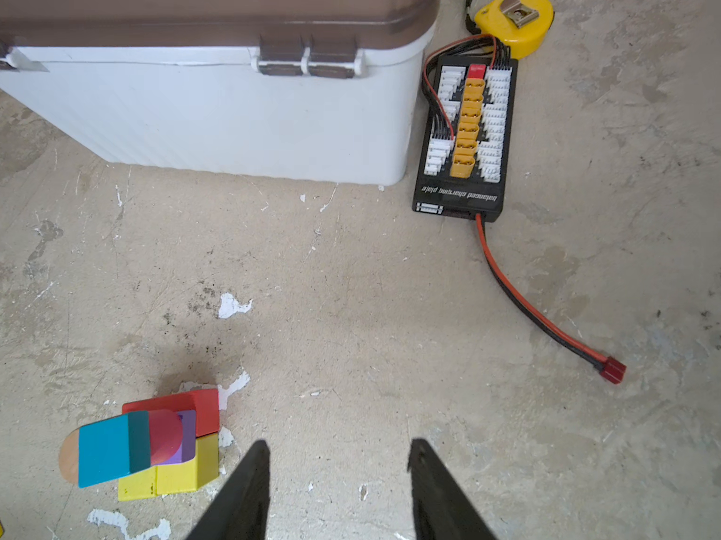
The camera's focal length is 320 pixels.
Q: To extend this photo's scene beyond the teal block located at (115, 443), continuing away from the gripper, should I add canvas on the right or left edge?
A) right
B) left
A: B
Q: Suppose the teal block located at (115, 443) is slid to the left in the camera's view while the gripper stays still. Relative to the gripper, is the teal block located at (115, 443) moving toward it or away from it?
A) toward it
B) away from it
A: B
